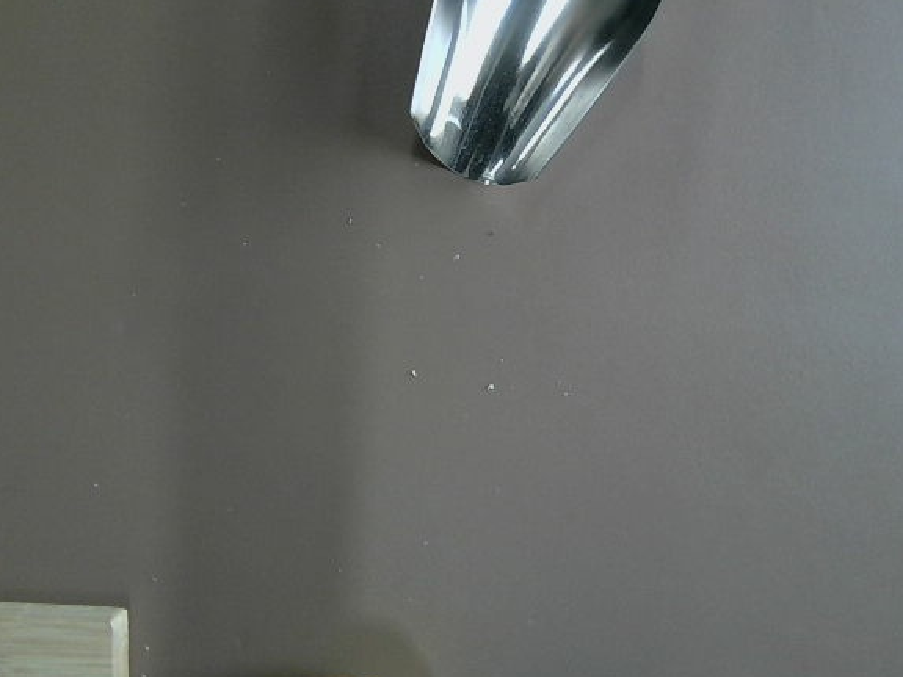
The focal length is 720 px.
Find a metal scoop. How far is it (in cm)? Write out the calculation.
Pixel: (536, 49)
Edge pixels: (427, 25), (619, 68)
Span in the image = √((619 − 427)² + (68 − 25)²) = 197 px
Actual span ≈ 8.9 cm
Depth = focal length × actual span / span in the image = 720 × 8.9 / 197 = 32.5 cm
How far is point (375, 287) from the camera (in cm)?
36.4
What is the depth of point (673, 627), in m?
0.373
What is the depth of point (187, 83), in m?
0.359
